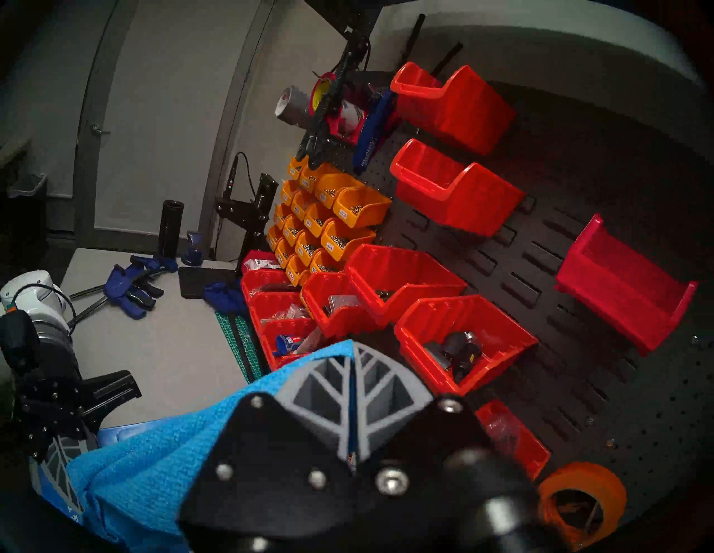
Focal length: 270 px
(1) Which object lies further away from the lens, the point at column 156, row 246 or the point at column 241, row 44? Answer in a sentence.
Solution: Given the point at column 156, row 246 and the point at column 241, row 44, the farther one from the lens is the point at column 156, row 246.
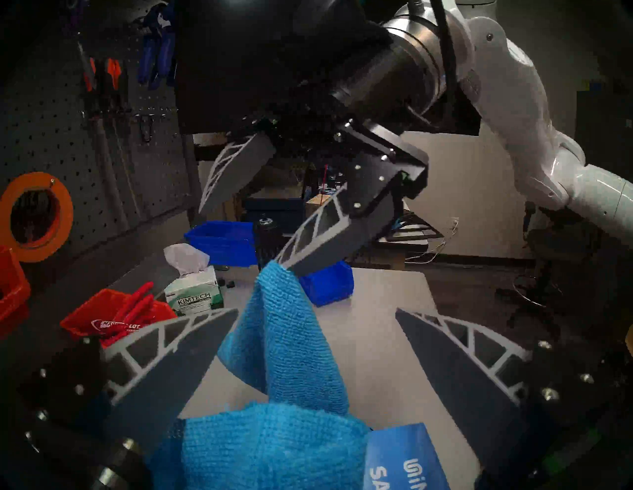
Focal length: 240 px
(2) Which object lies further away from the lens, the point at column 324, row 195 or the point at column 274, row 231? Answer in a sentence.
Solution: Given the point at column 324, row 195 and the point at column 274, row 231, the farther one from the lens is the point at column 324, row 195.
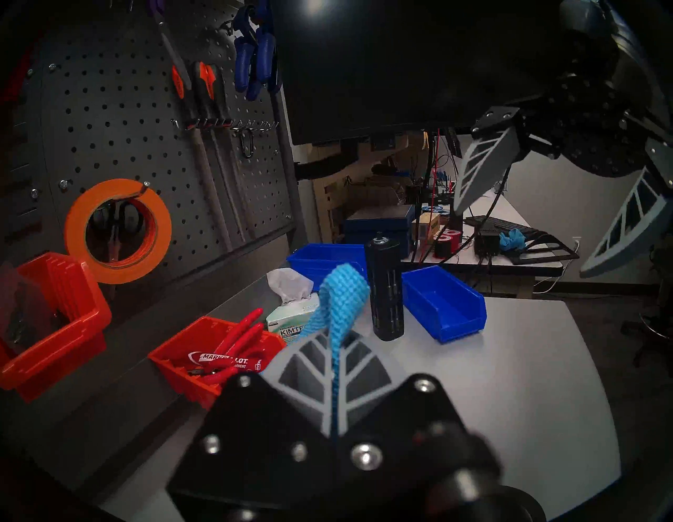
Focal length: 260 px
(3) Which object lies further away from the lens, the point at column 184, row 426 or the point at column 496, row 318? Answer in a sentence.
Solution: Given the point at column 184, row 426 and the point at column 496, row 318, the farther one from the lens is the point at column 496, row 318.
